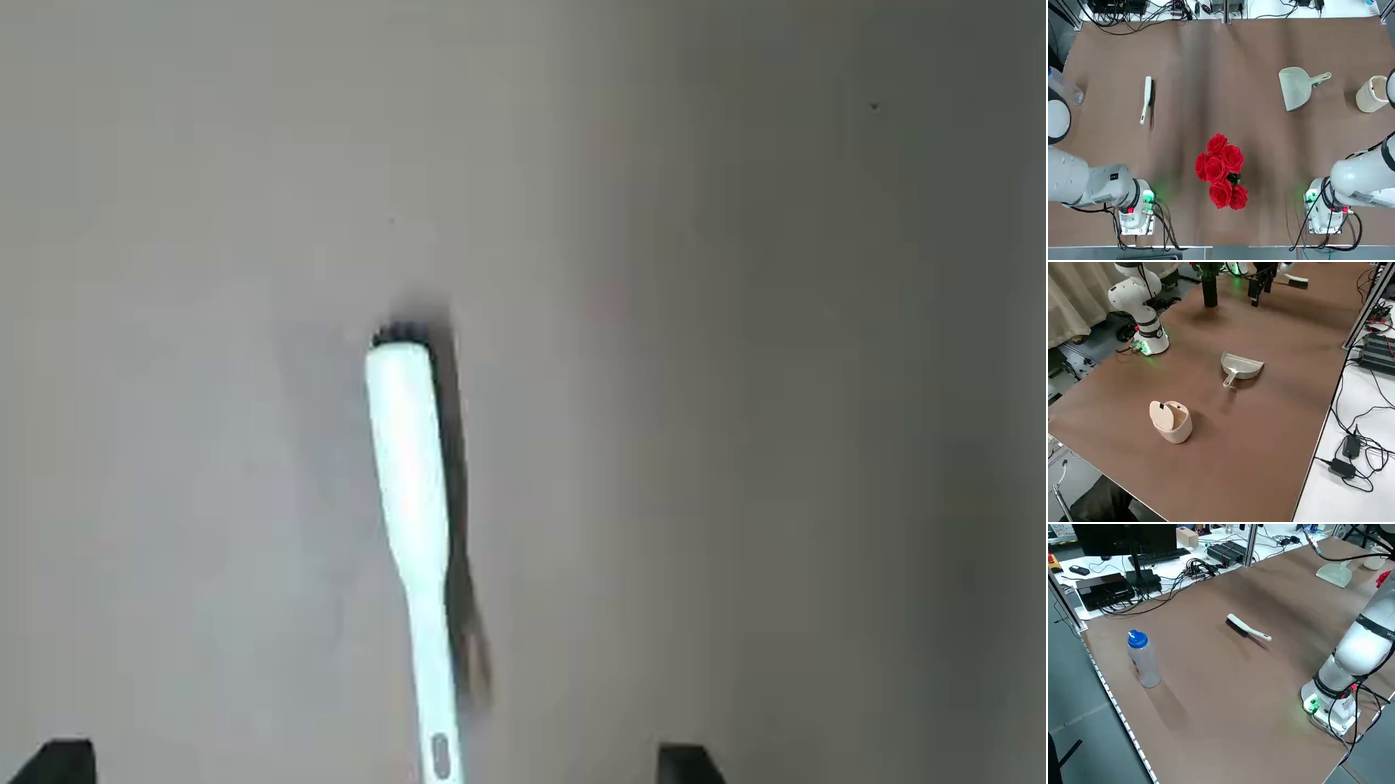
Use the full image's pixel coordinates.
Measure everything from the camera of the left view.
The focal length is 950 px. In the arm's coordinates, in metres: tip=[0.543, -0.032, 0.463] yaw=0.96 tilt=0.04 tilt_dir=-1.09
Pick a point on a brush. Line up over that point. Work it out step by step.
Brush: at (412, 552)
Going straight down, the gripper lands at: (446, 412)
Gap right in the image ≈ -0.019 m
Gap up in the image ≈ -0.078 m
Image right, in the arm's axes = (cos(yaw), sin(yaw)) = (cos(0.96), sin(0.96)) = (0.574, 0.819)
Image up, in the arm's axes = (-sin(yaw), cos(yaw)) = (-0.819, 0.574)
Move = gap right * image right + gap up * image up = -0.019 * (0.574, 0.819) + (-0.078) * (-0.819, 0.574) = (0.053, -0.060) m
Goal = tip + move = (0.543, -0.032) + (0.053, -0.060) = (0.596, -0.092) m
Distance to move = sqrt(0.053^2 + (-0.060)^2) = 0.080 m
Lined up to begin with (within 0.02 m)? 0.080 >= 0.02, so no
